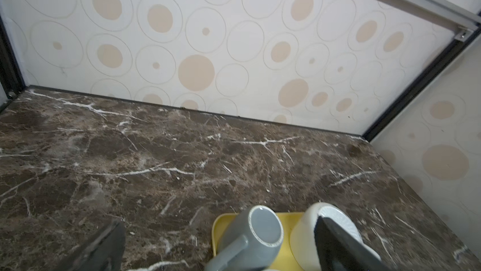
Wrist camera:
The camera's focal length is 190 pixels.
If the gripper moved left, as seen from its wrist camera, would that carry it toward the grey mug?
no
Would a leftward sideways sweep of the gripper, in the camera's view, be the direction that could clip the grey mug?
no
